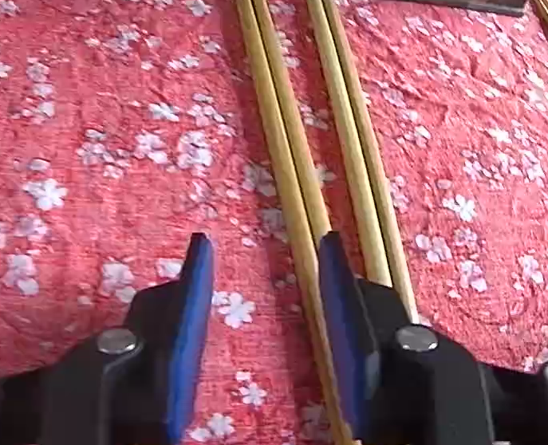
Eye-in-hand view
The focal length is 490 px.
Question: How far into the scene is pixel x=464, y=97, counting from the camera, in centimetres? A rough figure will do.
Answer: 20 cm

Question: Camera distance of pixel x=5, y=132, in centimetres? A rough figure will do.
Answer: 15 cm

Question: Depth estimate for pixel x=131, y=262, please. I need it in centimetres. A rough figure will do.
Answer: 14 cm

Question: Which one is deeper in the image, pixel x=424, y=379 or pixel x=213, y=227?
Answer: pixel x=213, y=227

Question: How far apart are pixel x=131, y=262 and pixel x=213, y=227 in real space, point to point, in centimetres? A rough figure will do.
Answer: 3 cm

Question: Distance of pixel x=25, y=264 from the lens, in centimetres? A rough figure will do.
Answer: 13 cm

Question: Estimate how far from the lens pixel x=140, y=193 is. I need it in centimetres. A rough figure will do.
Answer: 15 cm

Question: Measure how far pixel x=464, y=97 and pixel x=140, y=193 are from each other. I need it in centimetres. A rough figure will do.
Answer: 15 cm

